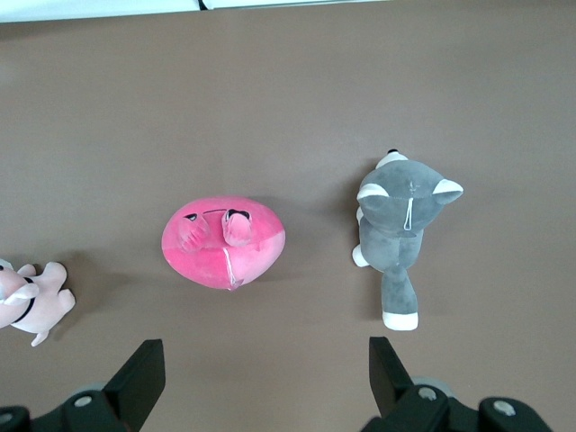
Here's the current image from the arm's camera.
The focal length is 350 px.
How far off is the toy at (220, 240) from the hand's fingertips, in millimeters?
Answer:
318 millimeters
